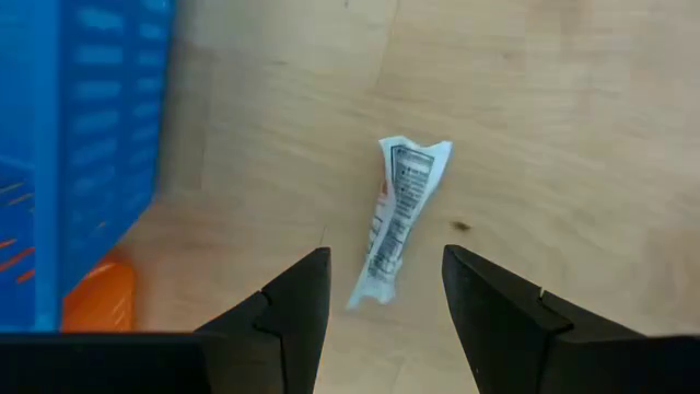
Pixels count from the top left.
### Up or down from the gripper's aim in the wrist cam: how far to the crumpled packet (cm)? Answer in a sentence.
Viewed through the wrist-mounted camera, the crumpled packet is displaced vertically from the gripper's boresight by 0.8 centimeters up.

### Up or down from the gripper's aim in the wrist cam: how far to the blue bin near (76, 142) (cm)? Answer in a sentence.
Viewed through the wrist-mounted camera, the blue bin is displaced vertically from the gripper's boresight by 4.1 centimeters up.

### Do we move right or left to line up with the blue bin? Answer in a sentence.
With respect to the fingers, the blue bin is located on the left.

